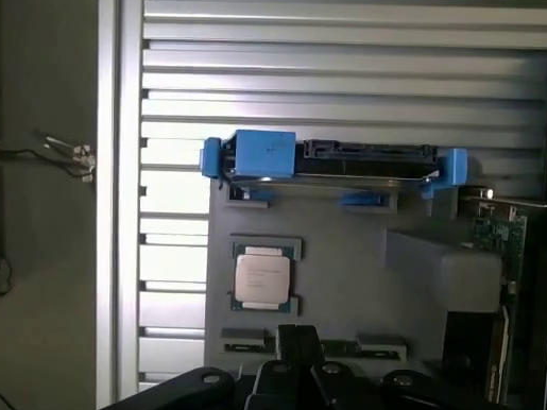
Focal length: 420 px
If you measured from the camera, would pixel column 539, row 339 or pixel column 486, row 214 be closer? Answer: pixel column 486, row 214
How far off is the cpu at column 261, row 276 from whoever took this picture? Use centimetres. Answer: 32.5
What's the straight distance from pixel column 41, row 262 over to the cpu at column 261, row 276? Use centimetres. Answer: 105.5
Guess how far pixel column 114, row 211 is from the lens. Use centimetres. Answer: 34.4
Could you estimate how far pixel column 494, row 63 is from the camera? Use centimetres. Answer: 34.5
Pixel column 98, row 382 — depth? Use centimetres. Answer: 34.5
